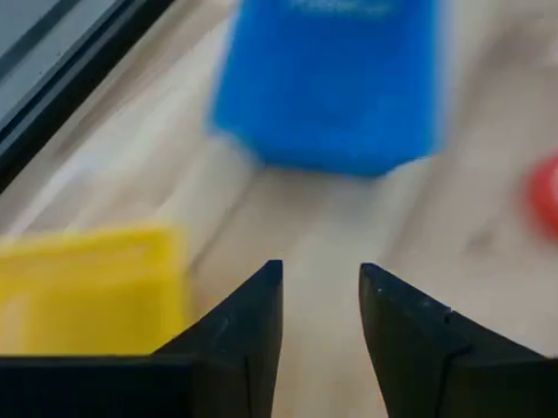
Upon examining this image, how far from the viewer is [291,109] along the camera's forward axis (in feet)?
0.857

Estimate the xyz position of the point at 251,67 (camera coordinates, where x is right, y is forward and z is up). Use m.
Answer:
(-0.018, 0.253, 0.094)

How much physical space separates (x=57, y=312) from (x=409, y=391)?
0.209 meters

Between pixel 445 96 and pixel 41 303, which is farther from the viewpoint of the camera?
pixel 445 96

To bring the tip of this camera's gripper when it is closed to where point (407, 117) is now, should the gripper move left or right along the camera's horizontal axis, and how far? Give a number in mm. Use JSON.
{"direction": "right", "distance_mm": 59}

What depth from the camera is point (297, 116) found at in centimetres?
25.9

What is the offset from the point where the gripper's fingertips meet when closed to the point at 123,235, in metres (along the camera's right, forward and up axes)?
(-0.084, 0.067, 0.008)

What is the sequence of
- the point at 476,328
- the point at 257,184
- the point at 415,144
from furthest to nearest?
the point at 257,184, the point at 415,144, the point at 476,328

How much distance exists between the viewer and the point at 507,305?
0.212 meters

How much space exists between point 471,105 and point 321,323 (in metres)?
0.182

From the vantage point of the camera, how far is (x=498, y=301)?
0.698ft

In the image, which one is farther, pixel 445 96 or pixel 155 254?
pixel 445 96

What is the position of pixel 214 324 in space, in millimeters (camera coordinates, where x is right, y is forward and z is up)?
(-12, 69, -21)

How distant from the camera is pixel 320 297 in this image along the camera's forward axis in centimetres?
21.7

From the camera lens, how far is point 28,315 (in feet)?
0.664

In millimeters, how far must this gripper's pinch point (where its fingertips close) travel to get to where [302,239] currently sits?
120

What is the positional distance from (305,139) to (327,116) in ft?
0.250

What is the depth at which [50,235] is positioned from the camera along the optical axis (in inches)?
9.29

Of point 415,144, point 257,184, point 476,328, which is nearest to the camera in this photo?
point 476,328

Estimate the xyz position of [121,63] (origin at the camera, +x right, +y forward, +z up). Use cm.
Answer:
(-11.6, 28.1, 10.8)

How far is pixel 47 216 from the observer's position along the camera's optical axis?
0.240 metres

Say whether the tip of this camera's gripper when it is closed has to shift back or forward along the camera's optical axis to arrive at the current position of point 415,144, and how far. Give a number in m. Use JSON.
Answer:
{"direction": "forward", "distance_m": 0.078}

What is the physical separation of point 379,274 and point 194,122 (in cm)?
20.1

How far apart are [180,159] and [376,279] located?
0.189m

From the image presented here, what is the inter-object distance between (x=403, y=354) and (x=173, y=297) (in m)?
0.138

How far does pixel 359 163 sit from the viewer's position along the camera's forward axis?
20.6cm
